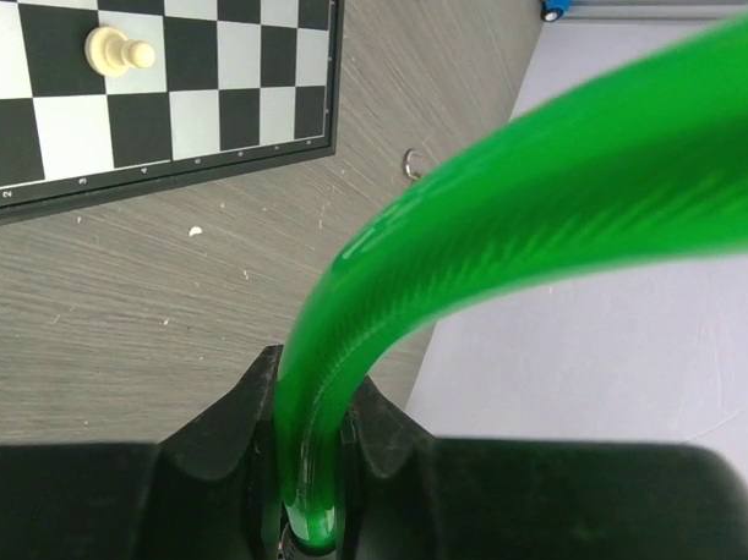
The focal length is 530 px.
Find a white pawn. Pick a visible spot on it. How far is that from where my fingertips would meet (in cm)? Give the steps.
Where the fingertips would meet: pixel (303, 360), depth ≈ 14.9 cm
White pawn: pixel (114, 54), depth ≈ 23.3 cm
Forward = object depth - fingertip depth = 23.3 - 14.9 = 8.4 cm
Right of the fingertips ≈ -8.6 cm
Down from the fingertips ≈ -12.5 cm
Total distance = sqrt(forward^2 + right^2 + down^2) = sqrt(8.4^2 + (-8.6)^2 + (-12.5)^2) = 17.3 cm
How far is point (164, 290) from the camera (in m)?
0.340
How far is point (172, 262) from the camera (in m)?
0.338
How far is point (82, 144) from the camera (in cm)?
24.6
